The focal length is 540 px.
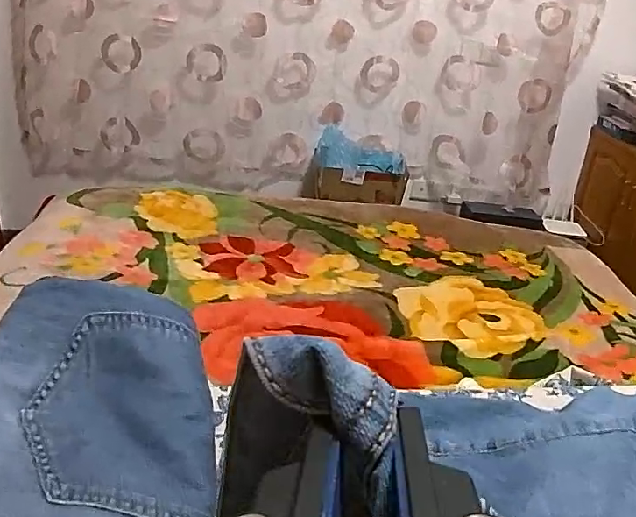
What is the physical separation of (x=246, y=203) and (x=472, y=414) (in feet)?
3.598

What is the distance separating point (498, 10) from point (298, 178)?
1008 millimetres

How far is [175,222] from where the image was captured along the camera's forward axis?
120.3cm

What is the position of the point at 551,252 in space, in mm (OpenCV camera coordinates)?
(635, -20, 1370)

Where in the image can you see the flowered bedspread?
(342, 265)

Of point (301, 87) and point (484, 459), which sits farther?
point (301, 87)

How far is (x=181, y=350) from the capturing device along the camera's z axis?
33.3cm

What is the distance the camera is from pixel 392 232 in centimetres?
132.5

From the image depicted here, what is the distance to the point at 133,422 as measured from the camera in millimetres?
288

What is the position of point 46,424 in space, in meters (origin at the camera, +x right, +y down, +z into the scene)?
(-0.158, 0.092, 0.270)

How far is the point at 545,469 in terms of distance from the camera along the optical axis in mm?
267

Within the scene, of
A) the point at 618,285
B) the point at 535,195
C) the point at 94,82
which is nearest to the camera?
the point at 618,285

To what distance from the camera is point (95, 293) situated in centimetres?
33.9

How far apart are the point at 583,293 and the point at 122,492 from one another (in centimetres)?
117.7

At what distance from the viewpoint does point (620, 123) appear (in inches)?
74.56

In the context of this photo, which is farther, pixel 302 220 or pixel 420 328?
pixel 302 220

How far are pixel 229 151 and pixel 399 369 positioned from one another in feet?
4.511

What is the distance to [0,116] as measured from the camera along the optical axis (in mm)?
1807
